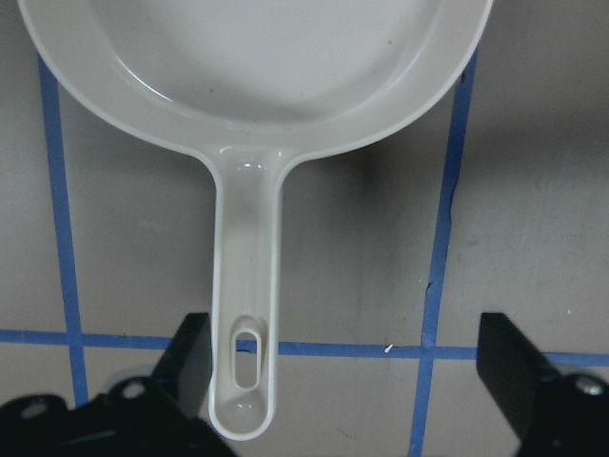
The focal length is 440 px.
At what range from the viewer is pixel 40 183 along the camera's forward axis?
0.275 meters

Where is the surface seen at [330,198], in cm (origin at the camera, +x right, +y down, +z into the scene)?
(1.4, -1.8, 27.7)

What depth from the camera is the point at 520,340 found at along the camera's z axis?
120mm

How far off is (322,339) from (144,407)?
0.700 ft

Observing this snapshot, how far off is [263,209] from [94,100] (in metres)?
0.098

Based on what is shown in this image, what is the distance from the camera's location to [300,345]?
0.299m

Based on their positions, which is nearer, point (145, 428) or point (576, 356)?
point (145, 428)

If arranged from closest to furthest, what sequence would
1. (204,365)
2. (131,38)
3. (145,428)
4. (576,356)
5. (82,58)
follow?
(145,428), (204,365), (82,58), (131,38), (576,356)

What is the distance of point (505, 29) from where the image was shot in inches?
10.10

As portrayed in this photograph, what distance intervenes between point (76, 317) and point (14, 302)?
1.64 inches

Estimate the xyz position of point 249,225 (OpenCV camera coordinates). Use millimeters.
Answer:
(-32, -1, 238)

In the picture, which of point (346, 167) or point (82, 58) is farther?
point (346, 167)

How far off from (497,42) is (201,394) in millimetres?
249

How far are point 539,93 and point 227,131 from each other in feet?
0.615

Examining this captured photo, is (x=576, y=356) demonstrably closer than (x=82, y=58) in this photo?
No

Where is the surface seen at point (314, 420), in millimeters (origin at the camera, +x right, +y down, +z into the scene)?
(4, 137, 313)

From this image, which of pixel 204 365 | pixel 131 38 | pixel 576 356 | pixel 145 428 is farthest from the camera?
pixel 576 356

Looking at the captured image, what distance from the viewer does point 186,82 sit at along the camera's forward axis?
0.253 metres

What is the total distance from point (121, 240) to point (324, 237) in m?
0.131

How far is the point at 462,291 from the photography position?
0.294 m

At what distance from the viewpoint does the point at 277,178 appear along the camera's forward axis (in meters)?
0.237

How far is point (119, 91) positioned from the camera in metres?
0.235

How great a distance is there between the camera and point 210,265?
288 mm
